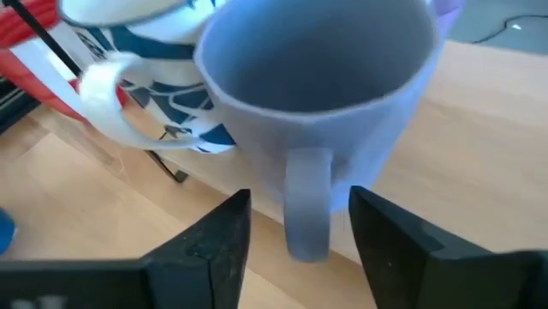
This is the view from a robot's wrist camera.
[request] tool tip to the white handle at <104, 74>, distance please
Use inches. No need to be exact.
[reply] approx 4 inches
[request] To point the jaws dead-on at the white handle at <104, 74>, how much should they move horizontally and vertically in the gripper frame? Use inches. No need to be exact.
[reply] left: 3 inches and up: 2 inches
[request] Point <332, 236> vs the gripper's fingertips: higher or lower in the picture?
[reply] lower
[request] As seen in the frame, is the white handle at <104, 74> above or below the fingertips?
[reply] above
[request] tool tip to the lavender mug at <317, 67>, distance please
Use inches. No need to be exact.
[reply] approx 3 inches
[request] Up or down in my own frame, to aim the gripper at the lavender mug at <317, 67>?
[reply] up
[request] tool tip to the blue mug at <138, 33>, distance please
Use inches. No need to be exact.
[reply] approx 4 inches
